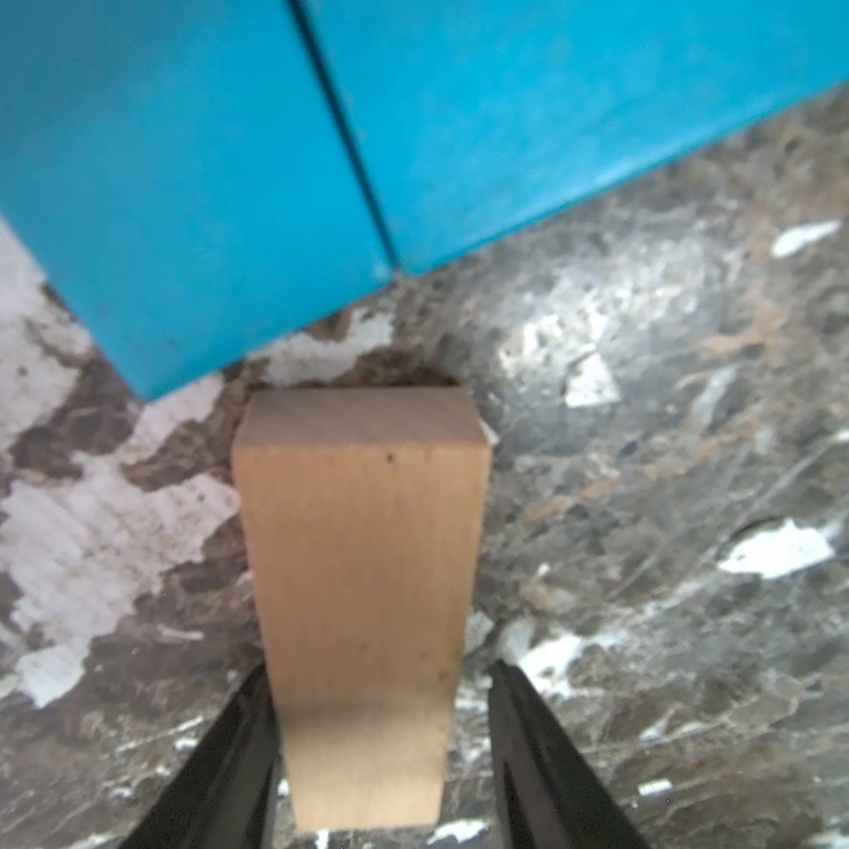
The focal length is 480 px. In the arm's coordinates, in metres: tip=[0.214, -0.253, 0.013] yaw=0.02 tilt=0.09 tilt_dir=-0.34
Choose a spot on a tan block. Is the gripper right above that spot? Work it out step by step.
Tan block: pixel (361, 559)
Spot straight below the gripper: (387, 693)
Error right in the picture ≈ -0.004 m
Error up in the picture ≈ 0.044 m
Picture right, in the arm's axes = (cos(yaw), sin(yaw)) = (cos(0.02), sin(0.02)) = (1.000, 0.020)
Picture up, in the arm's axes = (-sin(yaw), cos(yaw)) = (-0.020, 1.000)
Move = error right · picture right + error up · picture up = -0.004 · (1.000, 0.020) + 0.044 · (-0.020, 1.000) = (-0.005, 0.044) m
New position = tip + move = (0.214, -0.253) + (-0.005, 0.044) = (0.209, -0.209) m
Length of the move = √((-0.005)² + 0.044²) = 0.044 m
Lined up (within 0.02 m)? 0.044 ≥ 0.02, so no
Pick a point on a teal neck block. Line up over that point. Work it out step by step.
Teal neck block: pixel (133, 185)
Spot straight below the gripper: (387, 693)
Error right in the picture ≈ -0.022 m
Error up in the picture ≈ 0.087 m
Picture right, in the arm's axes = (cos(yaw), sin(yaw)) = (cos(0.02), sin(0.02)) = (1.000, 0.020)
Picture up, in the arm's axes = (-sin(yaw), cos(yaw)) = (-0.020, 1.000)
Move = error right · picture right + error up · picture up = -0.022 · (1.000, 0.020) + 0.087 · (-0.020, 1.000) = (-0.024, 0.087) m
New position = tip + move = (0.214, -0.253) + (-0.024, 0.087) = (0.190, -0.166) m
Length of the move = √((-0.024)² + 0.087²) = 0.090 m
Lined up already (within 0.02 m)? 0.090 ≥ 0.02, so no
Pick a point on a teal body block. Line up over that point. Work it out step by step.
Teal body block: pixel (568, 110)
Spot straight below the gripper: (387, 693)
Error right in the picture ≈ 0.014 m
Error up in the picture ≈ 0.092 m
Picture right, in the arm's axes = (cos(yaw), sin(yaw)) = (cos(0.02), sin(0.02)) = (1.000, 0.020)
Picture up, in the arm's axes = (-sin(yaw), cos(yaw)) = (-0.020, 1.000)
Move = error right · picture right + error up · picture up = 0.014 · (1.000, 0.020) + 0.092 · (-0.020, 1.000) = (0.012, 0.092) m
New position = tip + move = (0.214, -0.253) + (0.012, 0.092) = (0.226, -0.161) m
Length of the move = √(0.012² + 0.092²) = 0.093 m
Lined up already (within 0.02 m)? 0.093 ≥ 0.02, so no
